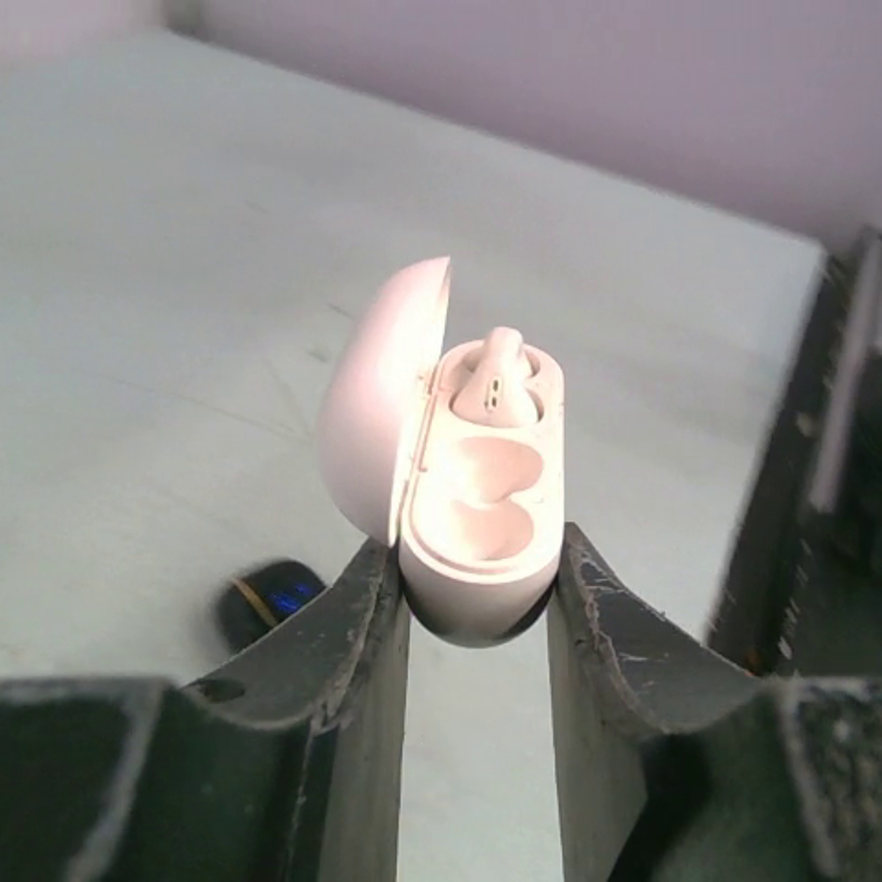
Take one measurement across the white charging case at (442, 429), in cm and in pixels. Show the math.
True size ≈ 4.9 cm
Endpoints: (362, 318), (550, 579)
Size in the image = √((550 - 362)² + (579 - 318)²) = 322 px
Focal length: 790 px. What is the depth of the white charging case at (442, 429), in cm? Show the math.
Distance = focal length × true size / size in the image = 790 × 4.9 / 322 = 12.0 cm
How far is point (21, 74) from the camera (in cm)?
67.9
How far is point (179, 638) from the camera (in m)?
0.314
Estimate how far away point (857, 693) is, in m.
0.035
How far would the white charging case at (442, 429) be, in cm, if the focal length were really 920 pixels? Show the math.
Distance = focal length × true size / size in the image = 920 × 4.9 / 322 = 14.0 cm
